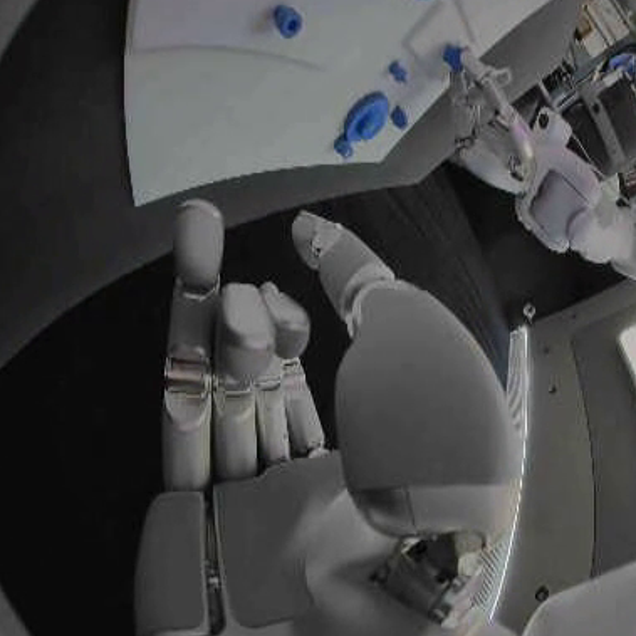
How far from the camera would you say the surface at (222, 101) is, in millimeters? 124 millimeters
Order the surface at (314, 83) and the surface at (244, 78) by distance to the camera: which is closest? the surface at (244, 78)
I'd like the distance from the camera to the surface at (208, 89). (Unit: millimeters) 110 millimeters
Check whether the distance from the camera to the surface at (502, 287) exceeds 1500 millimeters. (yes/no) yes
